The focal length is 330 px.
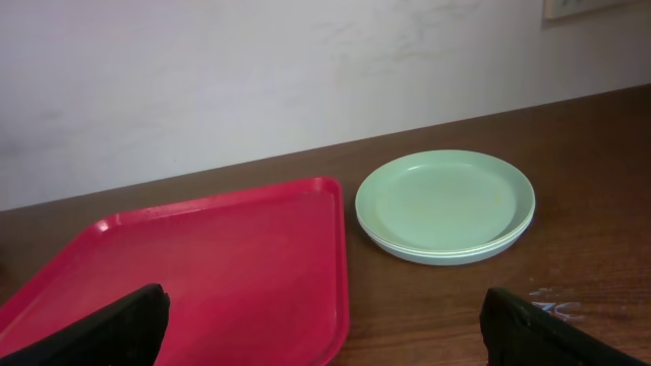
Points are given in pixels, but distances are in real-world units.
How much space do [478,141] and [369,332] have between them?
0.358 metres

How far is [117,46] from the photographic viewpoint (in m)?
0.542

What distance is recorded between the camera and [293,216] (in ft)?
1.450

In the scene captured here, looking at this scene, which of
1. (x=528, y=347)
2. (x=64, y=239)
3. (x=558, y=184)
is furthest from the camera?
(x=64, y=239)

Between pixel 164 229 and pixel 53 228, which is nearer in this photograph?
pixel 164 229

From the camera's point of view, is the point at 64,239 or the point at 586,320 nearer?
the point at 586,320

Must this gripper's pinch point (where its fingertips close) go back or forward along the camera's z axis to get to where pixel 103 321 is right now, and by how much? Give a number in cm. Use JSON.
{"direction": "back", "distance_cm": 2.5}

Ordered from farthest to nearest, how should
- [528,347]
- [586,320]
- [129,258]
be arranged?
1. [129,258]
2. [586,320]
3. [528,347]

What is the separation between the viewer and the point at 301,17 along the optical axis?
1.684 feet

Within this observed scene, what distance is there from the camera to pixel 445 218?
366mm

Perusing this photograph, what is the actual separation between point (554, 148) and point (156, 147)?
26.07 inches

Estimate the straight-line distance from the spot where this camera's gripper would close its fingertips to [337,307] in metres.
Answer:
0.219

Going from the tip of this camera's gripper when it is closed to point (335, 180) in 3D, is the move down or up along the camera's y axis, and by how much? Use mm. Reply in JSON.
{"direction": "up", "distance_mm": 37}

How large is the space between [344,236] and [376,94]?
30.0cm

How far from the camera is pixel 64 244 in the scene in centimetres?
52.2

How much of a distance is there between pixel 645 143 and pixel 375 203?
13.55 inches

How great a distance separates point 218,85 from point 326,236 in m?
0.345

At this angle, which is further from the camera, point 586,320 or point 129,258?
point 129,258

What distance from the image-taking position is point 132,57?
21.63 inches

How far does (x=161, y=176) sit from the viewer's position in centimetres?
66.3

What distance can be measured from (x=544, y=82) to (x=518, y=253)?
1.262ft

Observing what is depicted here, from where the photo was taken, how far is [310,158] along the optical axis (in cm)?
58.8

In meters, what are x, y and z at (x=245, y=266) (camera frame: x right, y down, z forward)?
(-0.088, 0.097, 0.376)

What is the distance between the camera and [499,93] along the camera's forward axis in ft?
1.833

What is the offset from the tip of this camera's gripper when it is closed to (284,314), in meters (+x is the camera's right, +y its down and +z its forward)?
(-0.035, 0.089, 0.212)

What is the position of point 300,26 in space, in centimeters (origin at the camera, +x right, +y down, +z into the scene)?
(-3.5, -24.5, 52.0)

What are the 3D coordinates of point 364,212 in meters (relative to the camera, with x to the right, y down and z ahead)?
(0.049, 0.036, 0.382)
